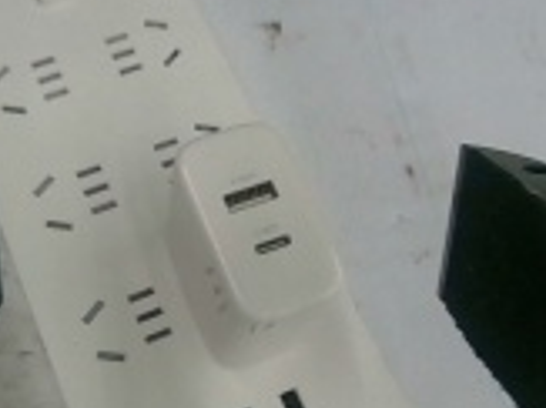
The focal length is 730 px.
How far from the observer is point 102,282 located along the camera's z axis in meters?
0.203

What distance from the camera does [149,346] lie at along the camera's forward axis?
0.649 feet

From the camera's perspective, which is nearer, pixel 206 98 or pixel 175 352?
pixel 175 352

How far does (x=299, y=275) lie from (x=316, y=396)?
0.176 feet

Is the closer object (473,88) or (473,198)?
(473,198)

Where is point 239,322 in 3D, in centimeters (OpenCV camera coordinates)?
(-0.8, 2.7, 16.7)

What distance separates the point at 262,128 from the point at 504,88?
0.488ft

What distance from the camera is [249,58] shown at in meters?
0.279

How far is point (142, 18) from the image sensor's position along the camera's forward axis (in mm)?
242

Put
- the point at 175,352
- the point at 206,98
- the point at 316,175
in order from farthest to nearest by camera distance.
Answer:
the point at 316,175, the point at 206,98, the point at 175,352

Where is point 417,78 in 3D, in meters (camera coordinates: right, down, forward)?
(0.053, -0.047, 0.288)

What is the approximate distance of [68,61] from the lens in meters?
0.230

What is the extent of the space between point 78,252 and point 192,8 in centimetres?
9.5

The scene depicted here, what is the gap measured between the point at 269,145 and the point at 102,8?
3.98 inches

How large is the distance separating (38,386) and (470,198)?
15.1 centimetres

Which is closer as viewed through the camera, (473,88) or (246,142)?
(246,142)

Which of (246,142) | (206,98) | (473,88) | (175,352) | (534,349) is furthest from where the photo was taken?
(473,88)

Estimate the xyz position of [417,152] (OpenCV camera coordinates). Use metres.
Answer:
(0.050, -0.018, 0.275)

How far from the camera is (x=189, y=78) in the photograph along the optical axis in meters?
0.236

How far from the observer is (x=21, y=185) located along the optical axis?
210mm

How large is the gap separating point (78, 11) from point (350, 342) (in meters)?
0.138

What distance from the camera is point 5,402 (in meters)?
0.211

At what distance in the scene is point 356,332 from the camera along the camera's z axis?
21.0cm
